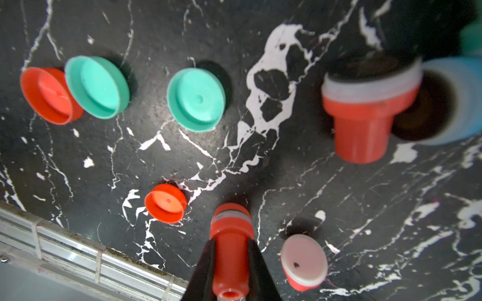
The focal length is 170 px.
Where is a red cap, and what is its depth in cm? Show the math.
Pixel: (166, 203)
Opposite edges: (146, 195), (184, 210)
Span in the image = √((184 − 146)² + (210 − 195)²) = 41 px
Real span ≈ 2.6 cm
Distance from the camera = focal length × real span ÷ span in the image = 170 × 2.6 ÷ 41 = 10.8 cm
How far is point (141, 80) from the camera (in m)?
0.08
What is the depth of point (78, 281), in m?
0.18
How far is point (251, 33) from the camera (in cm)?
6.8
